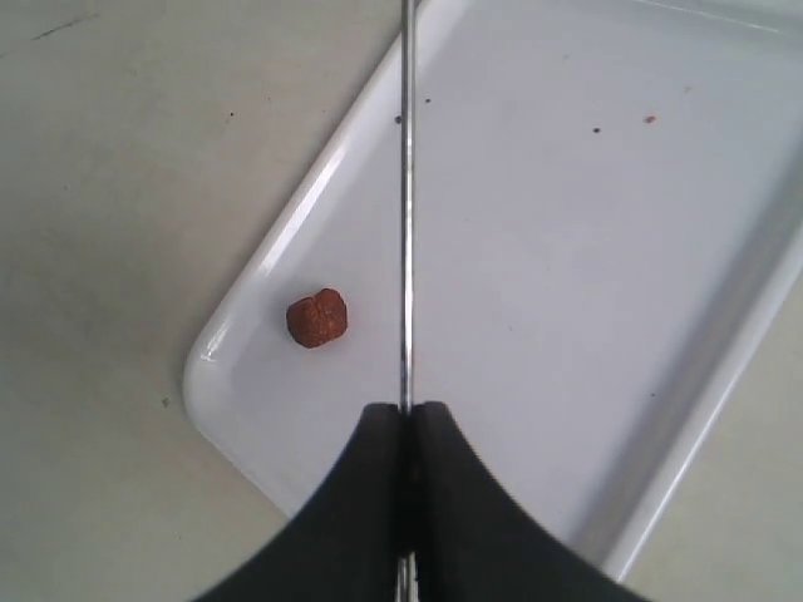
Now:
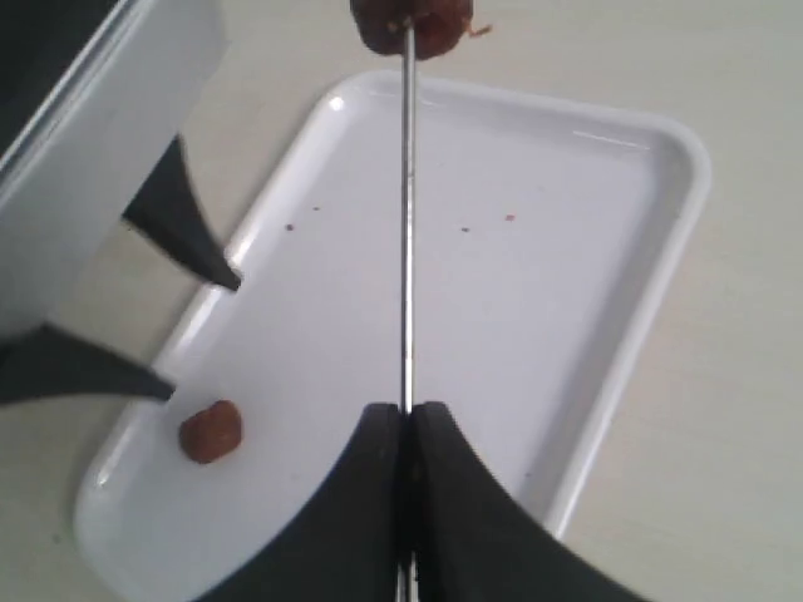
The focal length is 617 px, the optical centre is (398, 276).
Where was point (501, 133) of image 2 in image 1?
[647, 25]
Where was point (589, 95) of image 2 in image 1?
out of view
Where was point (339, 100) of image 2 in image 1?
out of view
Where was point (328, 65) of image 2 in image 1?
out of view
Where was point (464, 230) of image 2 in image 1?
[595, 130]
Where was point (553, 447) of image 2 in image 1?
[675, 367]
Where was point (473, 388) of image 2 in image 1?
[590, 300]
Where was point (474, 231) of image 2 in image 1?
[606, 134]
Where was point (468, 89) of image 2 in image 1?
out of view
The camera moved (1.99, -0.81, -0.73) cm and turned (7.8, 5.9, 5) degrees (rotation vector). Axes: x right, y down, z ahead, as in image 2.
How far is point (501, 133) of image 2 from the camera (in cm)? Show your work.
Same point in image 1: (647, 25)
Lens distortion: small
Corrected for the turn = (647, 25) rotated by (-7.8, -5.9, -5) degrees = (549, 108)
Shift in x = 549 - 501 = 48 px
Pixels from centre = 549 - 398 = 151 px
Depth = (focal length * move right - pixels from centre * move ahead) / shift = (617 * 1.99 - 151 * (-0.73)) / 48 = (1227.83 - (-110.23)) / 48 = 1338.06 / 48 = 27.9 cm
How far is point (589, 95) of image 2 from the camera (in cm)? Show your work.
Same point in image 1: out of view, so can't triangulate
Estimated depth: about 28.1 cm
